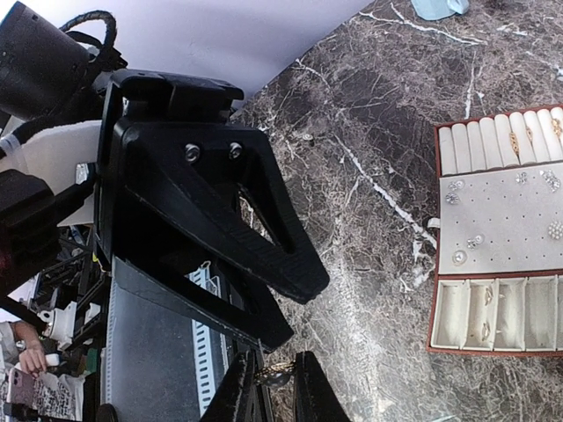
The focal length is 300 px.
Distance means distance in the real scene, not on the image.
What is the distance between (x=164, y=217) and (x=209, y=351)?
13.46 inches

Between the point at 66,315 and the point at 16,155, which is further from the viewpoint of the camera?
the point at 66,315

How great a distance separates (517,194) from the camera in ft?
0.615

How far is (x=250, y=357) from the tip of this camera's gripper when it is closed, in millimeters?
12

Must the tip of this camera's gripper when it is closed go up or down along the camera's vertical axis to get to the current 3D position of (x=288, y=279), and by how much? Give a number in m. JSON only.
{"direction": "up", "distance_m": 0.032}

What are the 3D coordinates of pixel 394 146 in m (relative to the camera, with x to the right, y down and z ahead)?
(0.138, -0.074, 0.319)

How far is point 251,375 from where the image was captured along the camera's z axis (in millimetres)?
77

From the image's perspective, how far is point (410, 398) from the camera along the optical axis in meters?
0.201

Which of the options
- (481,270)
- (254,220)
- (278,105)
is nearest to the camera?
(481,270)

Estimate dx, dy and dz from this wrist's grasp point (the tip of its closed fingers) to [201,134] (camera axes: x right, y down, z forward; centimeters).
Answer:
(-2.8, -8.1, 1.7)

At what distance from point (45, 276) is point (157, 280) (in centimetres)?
356.0

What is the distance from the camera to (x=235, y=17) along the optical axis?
49.4 centimetres

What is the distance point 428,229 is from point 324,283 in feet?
0.673

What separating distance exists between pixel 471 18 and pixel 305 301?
1.490 feet

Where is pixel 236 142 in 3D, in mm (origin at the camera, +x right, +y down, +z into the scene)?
(-15, -29, 122)

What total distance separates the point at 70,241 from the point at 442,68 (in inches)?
145.59

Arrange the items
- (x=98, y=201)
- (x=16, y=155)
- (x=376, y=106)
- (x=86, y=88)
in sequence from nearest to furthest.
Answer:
1. (x=16, y=155)
2. (x=98, y=201)
3. (x=86, y=88)
4. (x=376, y=106)

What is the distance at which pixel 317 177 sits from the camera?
38.3 cm

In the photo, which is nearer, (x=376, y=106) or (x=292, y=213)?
(x=292, y=213)

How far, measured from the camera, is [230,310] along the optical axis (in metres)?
0.111

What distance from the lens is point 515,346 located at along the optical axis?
6.03 inches

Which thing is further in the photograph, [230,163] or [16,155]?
[230,163]

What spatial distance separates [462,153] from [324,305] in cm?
20.3

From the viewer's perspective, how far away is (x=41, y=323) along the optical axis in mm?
713

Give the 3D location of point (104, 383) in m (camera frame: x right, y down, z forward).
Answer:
(-0.399, 0.406, 0.556)

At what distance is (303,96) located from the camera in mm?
479

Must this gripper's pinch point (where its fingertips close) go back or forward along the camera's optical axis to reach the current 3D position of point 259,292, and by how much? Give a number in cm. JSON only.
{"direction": "forward", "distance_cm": 3.1}
